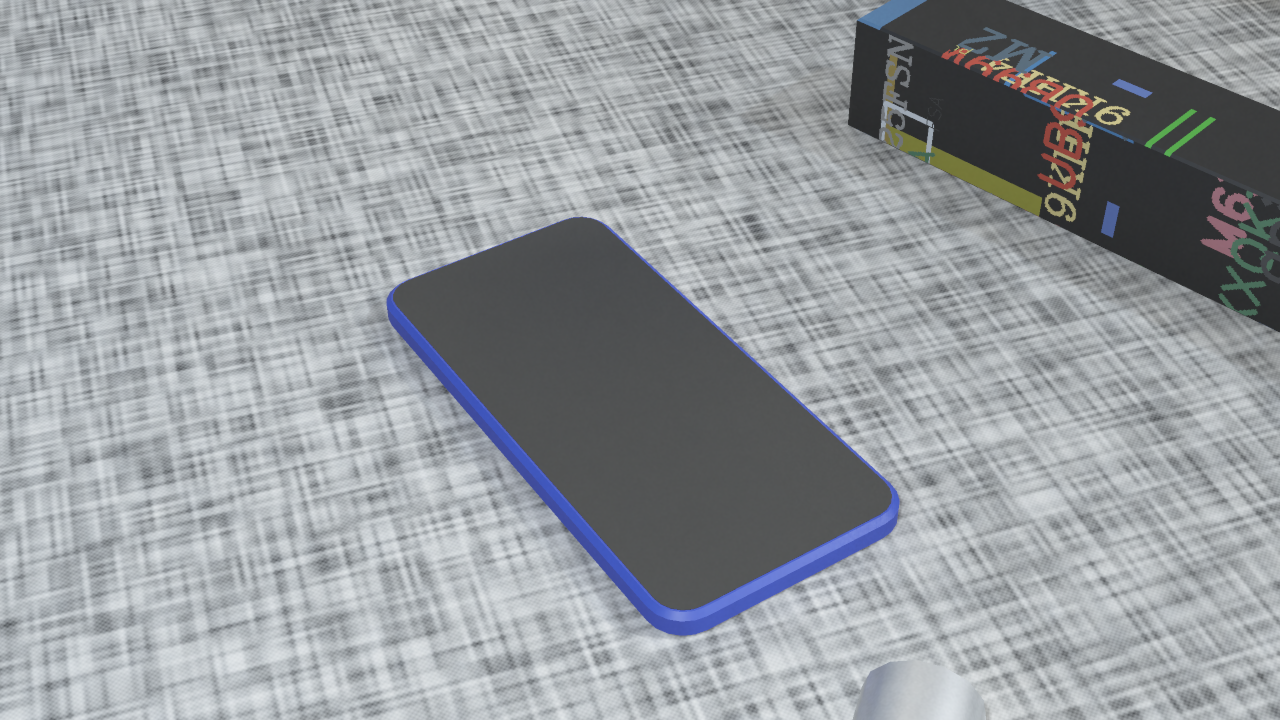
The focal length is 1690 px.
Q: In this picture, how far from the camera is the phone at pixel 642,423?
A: 44 centimeters
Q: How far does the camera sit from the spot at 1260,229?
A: 46 centimeters
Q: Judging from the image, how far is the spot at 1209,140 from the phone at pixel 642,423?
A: 18 centimeters
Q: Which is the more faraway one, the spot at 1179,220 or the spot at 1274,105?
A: the spot at 1274,105
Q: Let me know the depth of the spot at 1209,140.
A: 48 centimeters
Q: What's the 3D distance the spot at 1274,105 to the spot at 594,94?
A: 23 centimeters
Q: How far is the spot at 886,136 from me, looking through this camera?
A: 55 centimeters
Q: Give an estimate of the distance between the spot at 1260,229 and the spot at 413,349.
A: 24 centimeters
